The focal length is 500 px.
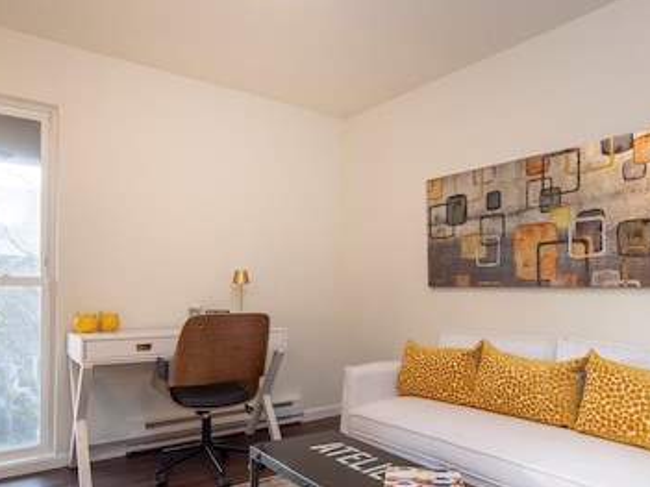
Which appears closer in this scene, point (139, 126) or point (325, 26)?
point (325, 26)

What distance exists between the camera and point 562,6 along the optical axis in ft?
8.21

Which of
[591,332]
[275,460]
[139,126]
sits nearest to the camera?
[275,460]

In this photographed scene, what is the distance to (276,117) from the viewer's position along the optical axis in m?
4.00

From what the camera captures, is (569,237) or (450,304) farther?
(450,304)

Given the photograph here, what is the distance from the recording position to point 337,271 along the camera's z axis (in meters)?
4.21

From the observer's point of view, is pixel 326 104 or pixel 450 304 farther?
pixel 326 104

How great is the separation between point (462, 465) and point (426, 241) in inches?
68.2

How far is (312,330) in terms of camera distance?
4035mm

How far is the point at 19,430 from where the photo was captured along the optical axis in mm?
3078

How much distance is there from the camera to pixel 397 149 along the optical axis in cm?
374

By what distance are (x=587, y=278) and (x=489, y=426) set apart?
91cm

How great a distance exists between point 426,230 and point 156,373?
1902mm

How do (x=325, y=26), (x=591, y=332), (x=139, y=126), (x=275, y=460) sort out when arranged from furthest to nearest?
(x=139, y=126) → (x=325, y=26) → (x=591, y=332) → (x=275, y=460)

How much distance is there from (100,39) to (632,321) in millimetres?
3249

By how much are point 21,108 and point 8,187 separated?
0.47 metres

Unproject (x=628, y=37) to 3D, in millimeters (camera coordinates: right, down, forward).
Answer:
(1472, -984, 2355)

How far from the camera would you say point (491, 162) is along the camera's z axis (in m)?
2.99

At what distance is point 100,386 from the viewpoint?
3234mm

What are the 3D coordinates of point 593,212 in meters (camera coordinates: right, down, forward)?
(1.34, -0.15, 2.36)

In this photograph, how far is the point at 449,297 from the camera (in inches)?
127

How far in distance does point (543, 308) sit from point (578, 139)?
91 centimetres

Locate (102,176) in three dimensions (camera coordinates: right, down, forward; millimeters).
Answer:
(-1324, -383, 3359)
